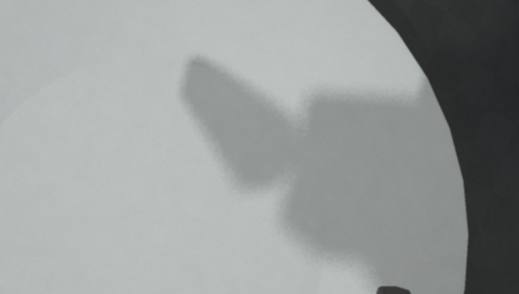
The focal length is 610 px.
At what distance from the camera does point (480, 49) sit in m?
0.253

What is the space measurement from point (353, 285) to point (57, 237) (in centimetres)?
11.1

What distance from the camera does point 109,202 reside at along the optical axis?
0.216 m

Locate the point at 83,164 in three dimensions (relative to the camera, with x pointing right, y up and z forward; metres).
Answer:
(-0.063, -0.007, 0.214)

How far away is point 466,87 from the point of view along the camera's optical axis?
25.1cm

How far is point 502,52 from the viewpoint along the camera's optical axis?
255 mm

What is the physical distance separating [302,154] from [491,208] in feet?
0.279

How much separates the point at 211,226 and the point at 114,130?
5.0 cm

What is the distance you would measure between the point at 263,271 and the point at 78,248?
69mm

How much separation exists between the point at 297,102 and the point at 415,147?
0.047 meters

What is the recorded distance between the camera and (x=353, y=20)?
0.221 m

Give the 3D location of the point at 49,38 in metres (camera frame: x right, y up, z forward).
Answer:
(-0.073, 0.038, 0.208)

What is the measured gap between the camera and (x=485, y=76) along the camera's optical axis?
253 millimetres

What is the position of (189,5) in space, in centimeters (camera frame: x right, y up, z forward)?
(-2.5, 5.0, 21.6)

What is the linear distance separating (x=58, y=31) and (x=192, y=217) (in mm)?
81

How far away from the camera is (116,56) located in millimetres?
217

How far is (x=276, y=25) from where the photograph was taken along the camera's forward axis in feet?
0.726

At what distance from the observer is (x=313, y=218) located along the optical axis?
0.762 feet
